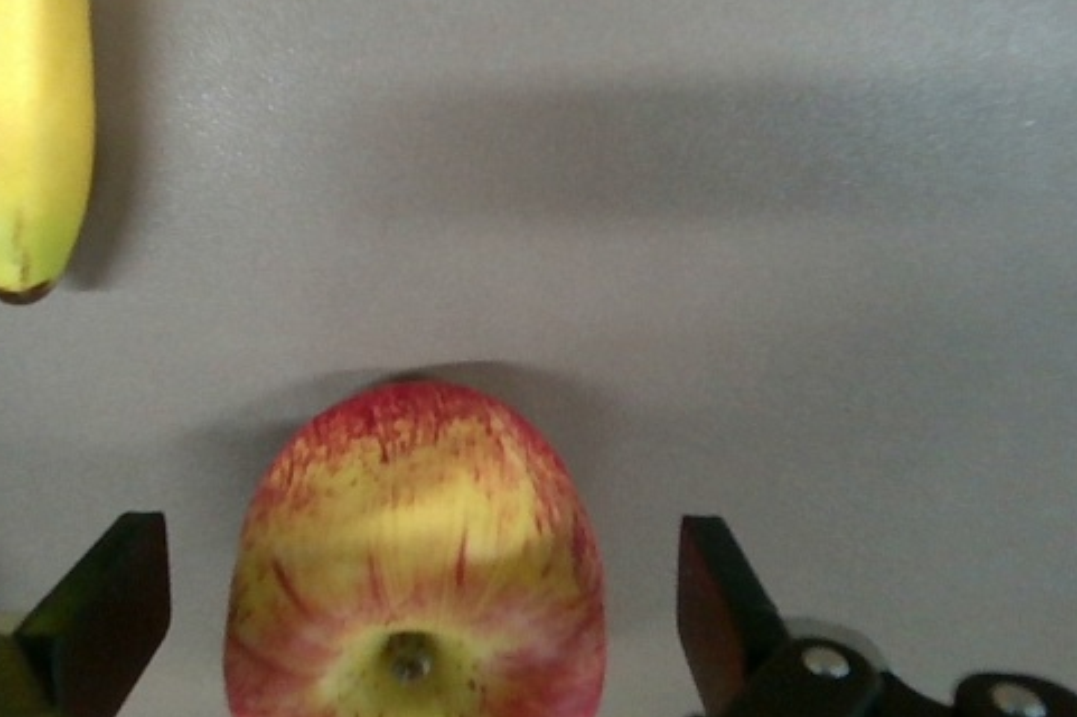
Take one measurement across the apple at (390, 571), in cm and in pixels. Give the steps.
Actual size ≈ 6.1 cm
Edges: (236, 571), (601, 571)
Size in pixels = 601 - 236 = 365 px
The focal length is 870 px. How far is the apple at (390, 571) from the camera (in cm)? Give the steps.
Depth = focal length · actual size / size in pixels = 870 · 6.1 / 365 = 14.5 cm
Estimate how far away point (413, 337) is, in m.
0.195
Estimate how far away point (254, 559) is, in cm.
14.2
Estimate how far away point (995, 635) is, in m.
0.206
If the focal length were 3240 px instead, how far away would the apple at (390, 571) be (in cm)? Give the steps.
Depth = focal length · actual size / size in pixels = 3240 · 6.1 / 365 = 54.1 cm
